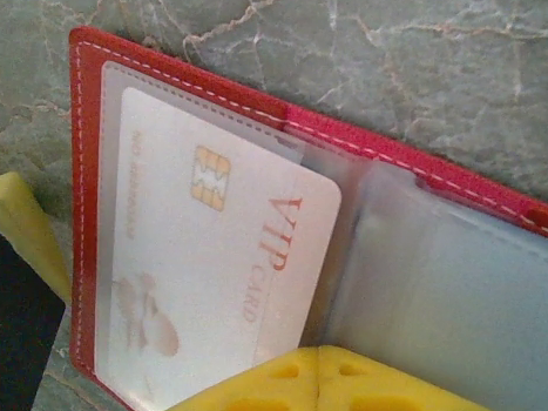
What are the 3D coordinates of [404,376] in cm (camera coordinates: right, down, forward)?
(2.2, 2.8, 7.5)

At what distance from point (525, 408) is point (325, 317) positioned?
3.7cm

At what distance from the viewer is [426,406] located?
66 millimetres

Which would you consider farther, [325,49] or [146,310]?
[146,310]

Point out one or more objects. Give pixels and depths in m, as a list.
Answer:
- card holder (407, 163): 0.073 m

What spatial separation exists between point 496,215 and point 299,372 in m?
0.042

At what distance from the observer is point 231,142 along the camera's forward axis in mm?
88

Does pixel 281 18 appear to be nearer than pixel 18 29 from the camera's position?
Yes

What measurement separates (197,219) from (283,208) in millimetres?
22

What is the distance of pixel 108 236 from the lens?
119 millimetres

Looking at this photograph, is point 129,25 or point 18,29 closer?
point 129,25

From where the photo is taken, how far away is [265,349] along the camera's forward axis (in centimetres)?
9.9

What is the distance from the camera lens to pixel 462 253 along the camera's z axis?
0.230ft

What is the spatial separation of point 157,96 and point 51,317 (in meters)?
0.069

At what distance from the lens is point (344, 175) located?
0.257ft

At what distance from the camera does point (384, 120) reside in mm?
76

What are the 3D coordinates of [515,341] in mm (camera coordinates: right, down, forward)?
(38, 21, 69)

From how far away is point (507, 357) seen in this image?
7.0cm
